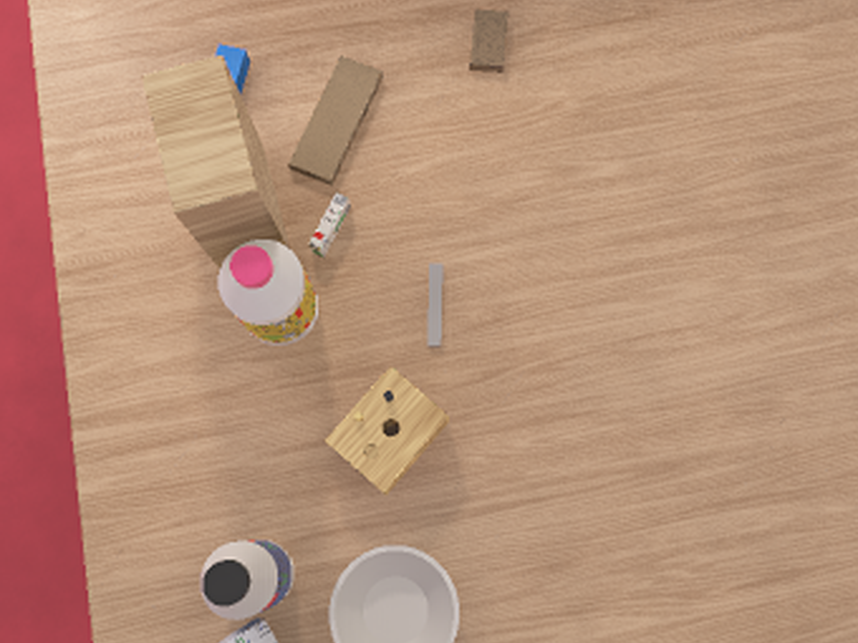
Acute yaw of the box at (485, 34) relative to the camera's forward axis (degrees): 7
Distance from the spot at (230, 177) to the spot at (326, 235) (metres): 0.16
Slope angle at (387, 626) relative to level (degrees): 1
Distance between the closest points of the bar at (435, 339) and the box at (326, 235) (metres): 0.09
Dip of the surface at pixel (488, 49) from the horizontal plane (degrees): 0
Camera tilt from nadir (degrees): 12
